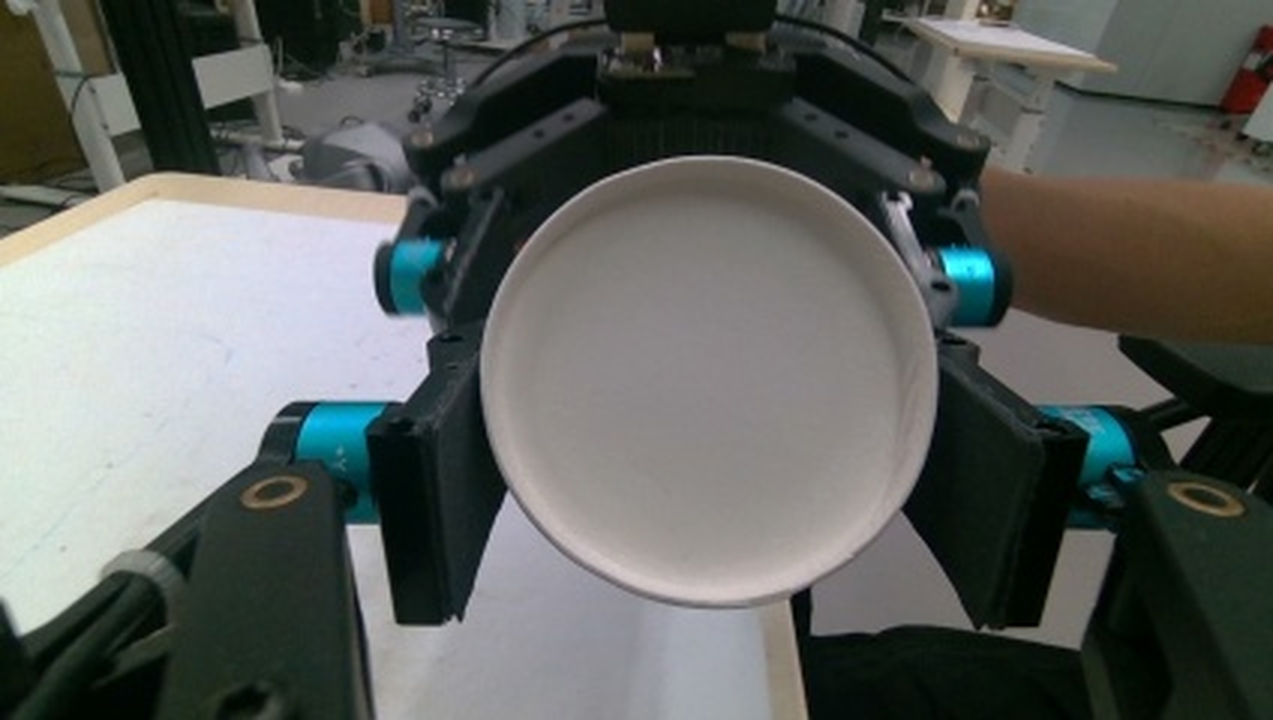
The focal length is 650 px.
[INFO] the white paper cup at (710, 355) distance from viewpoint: 8.0 cm
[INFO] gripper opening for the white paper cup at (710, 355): 5.3 cm
